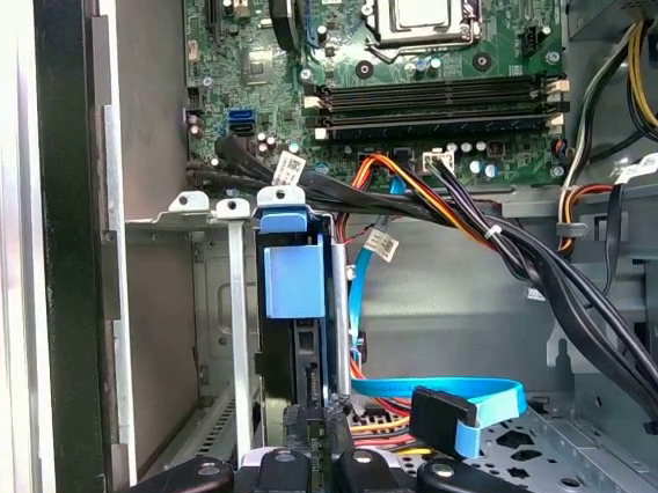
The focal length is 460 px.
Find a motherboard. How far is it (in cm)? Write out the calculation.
Location: (335, 64)
Endpoints: (187, 75), (563, 75)
Size in pixels = 563 − 187 = 376 px
Physical size ≈ 24.2 cm
Depth = focal length × physical size ÷ size in pixels = 460 × 24.2 ÷ 376 = 29.6 cm
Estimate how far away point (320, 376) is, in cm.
17.3
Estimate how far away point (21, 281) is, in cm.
34.9
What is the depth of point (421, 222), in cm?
31.5
